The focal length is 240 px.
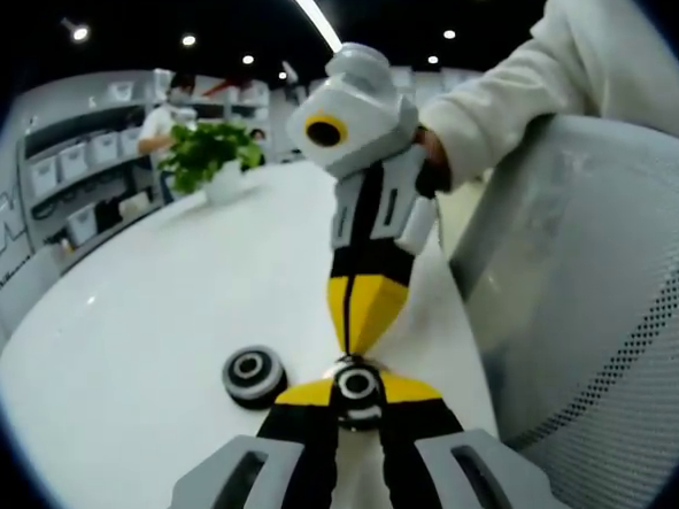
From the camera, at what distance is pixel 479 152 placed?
0.179 m

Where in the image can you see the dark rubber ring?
(360, 416)

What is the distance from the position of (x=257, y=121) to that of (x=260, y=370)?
15.555 feet

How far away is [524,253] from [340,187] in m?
0.164

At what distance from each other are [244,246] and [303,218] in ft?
0.415

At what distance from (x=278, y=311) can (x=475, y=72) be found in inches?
235.79

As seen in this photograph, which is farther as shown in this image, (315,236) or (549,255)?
(315,236)

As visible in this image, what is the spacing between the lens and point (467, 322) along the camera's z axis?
0.559 ft

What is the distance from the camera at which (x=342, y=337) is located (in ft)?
0.451

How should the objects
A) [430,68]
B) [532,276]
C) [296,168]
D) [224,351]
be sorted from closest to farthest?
[532,276]
[224,351]
[296,168]
[430,68]

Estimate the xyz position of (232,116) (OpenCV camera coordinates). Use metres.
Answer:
(-1.697, -2.185, 3.145)

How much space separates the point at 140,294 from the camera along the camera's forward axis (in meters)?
0.265

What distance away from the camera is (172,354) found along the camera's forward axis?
167mm

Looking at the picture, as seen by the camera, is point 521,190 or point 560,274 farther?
point 521,190

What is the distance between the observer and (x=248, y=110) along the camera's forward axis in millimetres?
3541

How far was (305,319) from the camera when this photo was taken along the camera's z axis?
199 mm

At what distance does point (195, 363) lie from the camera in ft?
0.521

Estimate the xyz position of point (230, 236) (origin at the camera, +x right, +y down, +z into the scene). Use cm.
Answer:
(-20.0, -3.5, 41.6)
